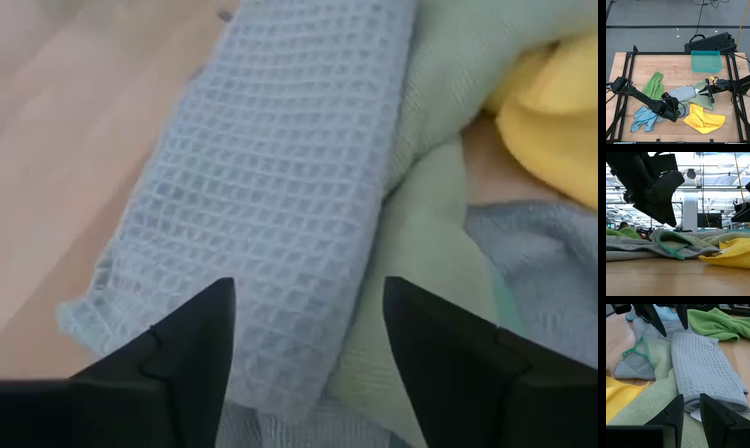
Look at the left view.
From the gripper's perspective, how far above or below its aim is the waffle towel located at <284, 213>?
up: 1.0 cm
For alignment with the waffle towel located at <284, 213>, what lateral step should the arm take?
left: 0.7 cm
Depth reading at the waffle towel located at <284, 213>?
14.9 cm
